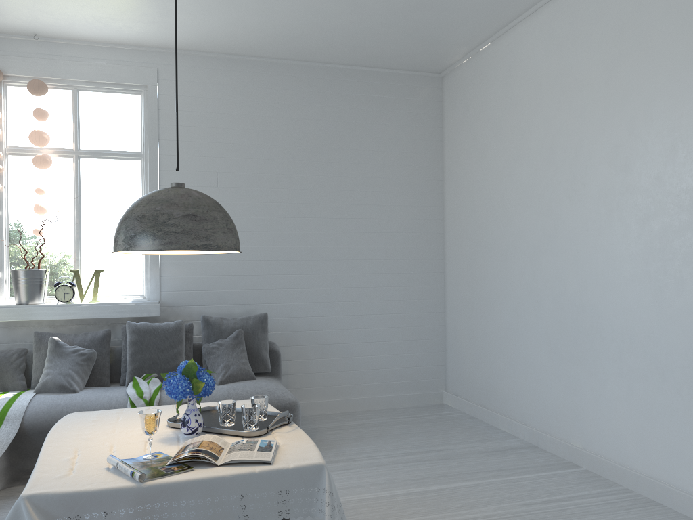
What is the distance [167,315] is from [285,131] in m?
2.21

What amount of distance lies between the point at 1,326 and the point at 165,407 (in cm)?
288

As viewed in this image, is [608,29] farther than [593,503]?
Yes

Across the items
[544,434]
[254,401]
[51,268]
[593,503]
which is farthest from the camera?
[51,268]

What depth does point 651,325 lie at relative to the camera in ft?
12.7

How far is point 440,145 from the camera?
6.73 meters

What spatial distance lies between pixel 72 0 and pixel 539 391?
4963mm

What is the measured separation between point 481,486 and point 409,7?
3.80 metres

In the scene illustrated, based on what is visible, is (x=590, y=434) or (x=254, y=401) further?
(x=590, y=434)

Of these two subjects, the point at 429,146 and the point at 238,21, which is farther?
the point at 429,146

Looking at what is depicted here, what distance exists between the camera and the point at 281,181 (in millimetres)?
6205

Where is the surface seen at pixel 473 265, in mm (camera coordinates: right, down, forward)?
(1289, -52, 6095)

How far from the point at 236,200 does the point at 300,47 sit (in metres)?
1.62

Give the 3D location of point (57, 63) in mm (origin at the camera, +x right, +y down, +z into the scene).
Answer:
(-2693, -1925, 5585)

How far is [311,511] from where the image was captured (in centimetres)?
239

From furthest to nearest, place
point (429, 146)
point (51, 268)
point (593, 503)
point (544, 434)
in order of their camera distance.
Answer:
point (429, 146) → point (51, 268) → point (544, 434) → point (593, 503)

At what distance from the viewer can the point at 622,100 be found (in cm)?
409

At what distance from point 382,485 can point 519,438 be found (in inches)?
66.8

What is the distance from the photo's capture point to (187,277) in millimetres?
5927

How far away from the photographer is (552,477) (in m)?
4.29

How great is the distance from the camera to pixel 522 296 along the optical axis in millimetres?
5270

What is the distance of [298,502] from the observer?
2385 millimetres

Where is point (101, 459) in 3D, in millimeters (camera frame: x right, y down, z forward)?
(-1036, 795, 2533)
